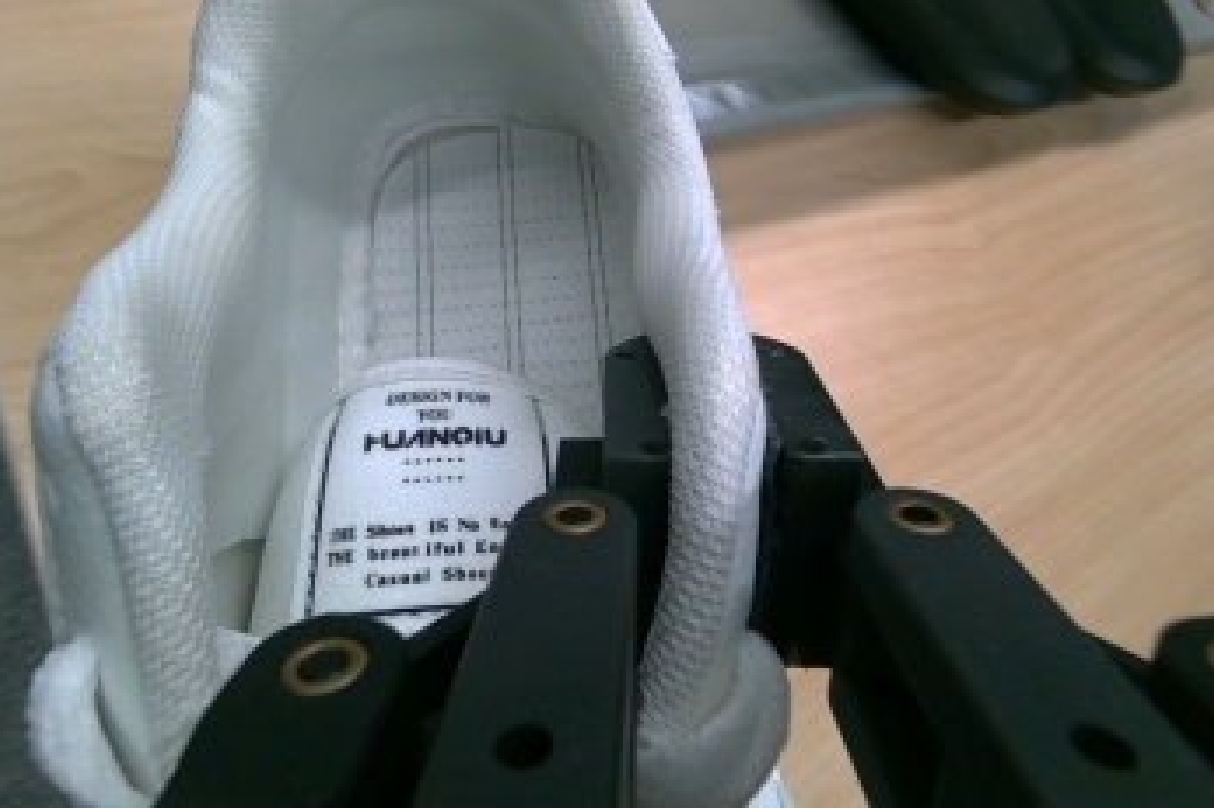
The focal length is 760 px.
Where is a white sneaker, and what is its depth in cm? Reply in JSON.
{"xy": [428, 222], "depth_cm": 16.1}
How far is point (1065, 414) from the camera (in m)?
0.29
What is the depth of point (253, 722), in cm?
5.3
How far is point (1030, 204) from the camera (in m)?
0.34
